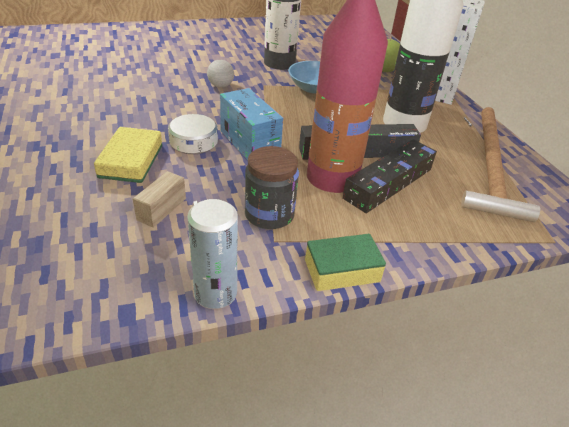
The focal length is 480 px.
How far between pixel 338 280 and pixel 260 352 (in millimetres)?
966

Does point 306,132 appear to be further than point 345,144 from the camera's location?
Yes

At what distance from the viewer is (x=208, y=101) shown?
0.97m

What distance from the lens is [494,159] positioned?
0.83 m

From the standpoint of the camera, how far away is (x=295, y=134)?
2.932 ft

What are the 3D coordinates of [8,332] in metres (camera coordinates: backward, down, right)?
(-0.535, 0.133, -0.308)

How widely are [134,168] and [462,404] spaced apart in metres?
1.19

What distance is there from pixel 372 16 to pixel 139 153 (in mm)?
408

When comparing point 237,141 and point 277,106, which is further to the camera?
point 277,106

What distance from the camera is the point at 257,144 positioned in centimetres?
79.1

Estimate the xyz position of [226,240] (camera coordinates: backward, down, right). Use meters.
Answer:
(-0.508, 0.029, -0.062)

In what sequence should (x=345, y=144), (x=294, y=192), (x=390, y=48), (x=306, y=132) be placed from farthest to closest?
(x=390, y=48) → (x=306, y=132) → (x=345, y=144) → (x=294, y=192)

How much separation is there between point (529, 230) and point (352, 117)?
12.77 inches

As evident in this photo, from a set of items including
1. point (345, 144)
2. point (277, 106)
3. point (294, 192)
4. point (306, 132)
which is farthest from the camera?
point (277, 106)

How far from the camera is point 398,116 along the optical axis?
91.1cm

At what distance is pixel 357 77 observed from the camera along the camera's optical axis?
0.64 meters

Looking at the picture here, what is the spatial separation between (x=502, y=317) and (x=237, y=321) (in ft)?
4.55

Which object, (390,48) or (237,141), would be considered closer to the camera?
(237,141)

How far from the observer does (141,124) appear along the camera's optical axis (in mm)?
887

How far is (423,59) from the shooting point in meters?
0.83

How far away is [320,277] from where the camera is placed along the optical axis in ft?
1.94

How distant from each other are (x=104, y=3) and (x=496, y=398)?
5.126 feet

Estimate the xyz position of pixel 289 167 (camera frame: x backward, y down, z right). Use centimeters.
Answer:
(-63.6, -6.1, 0.6)
